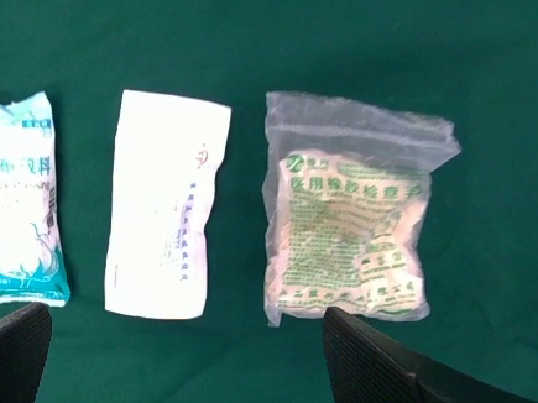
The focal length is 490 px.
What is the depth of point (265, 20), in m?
0.230
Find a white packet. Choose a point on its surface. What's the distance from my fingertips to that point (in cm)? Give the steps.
Where the fingertips would meet: at (184, 314), depth: about 14.9 cm
White packet: at (171, 139), depth: about 23.5 cm
Ahead = object depth - fingertip depth = 23.5 - 14.9 = 8.6 cm
Right of the fingertips: about -1.0 cm
Down from the fingertips: about -7.5 cm
Straight-line distance = sqrt(ahead^2 + right^2 + down^2) = sqrt(8.6^2 + (-1.0)^2 + (-7.5)^2) = 11.5 cm
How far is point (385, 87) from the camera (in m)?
0.240
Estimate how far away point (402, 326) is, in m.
0.275
